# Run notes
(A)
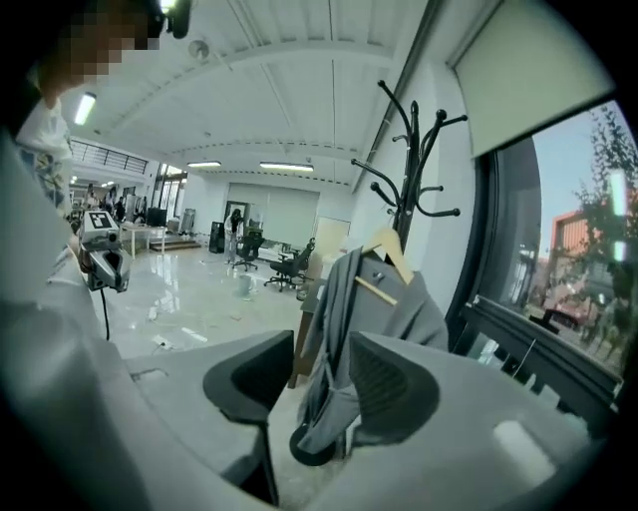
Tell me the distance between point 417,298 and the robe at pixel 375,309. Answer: About 128 mm, straight-line.
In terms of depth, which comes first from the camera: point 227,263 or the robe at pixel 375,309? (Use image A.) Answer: Should be the robe at pixel 375,309.
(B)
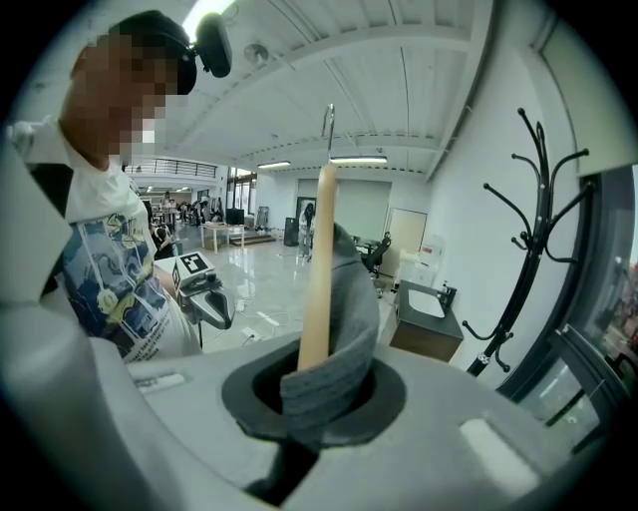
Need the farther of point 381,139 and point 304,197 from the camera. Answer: The farther one is point 304,197.
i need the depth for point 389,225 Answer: Depth: 3859 mm.
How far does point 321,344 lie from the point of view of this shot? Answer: Approximately 65 mm.
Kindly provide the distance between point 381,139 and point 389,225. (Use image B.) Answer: About 2197 mm apart.
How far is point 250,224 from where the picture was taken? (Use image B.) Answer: Looks like 5589 mm.
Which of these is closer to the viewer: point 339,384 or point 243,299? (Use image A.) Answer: The nearer one is point 339,384.
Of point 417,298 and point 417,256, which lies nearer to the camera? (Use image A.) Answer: That's point 417,298.
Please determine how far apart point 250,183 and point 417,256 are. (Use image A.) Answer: Roughly 5214 mm in a straight line.
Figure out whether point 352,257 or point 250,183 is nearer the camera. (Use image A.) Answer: The closer one is point 352,257.
